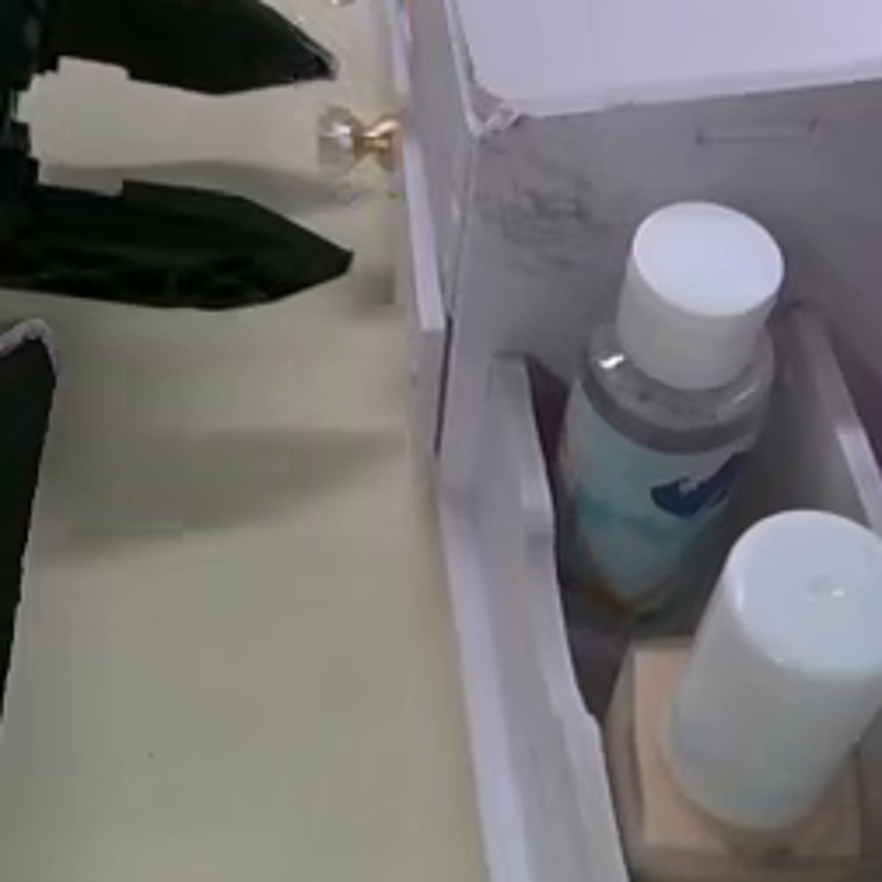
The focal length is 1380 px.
Query: In terms of width, is the white cap located at 705,267 larger than 4 cm? Format: JSON
Result: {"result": false}
Query: The camera is staying still. Which way should the white cap located at 705,267 move so it's centred from side to side in the photo? Format: JSON
Result: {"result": "left"}
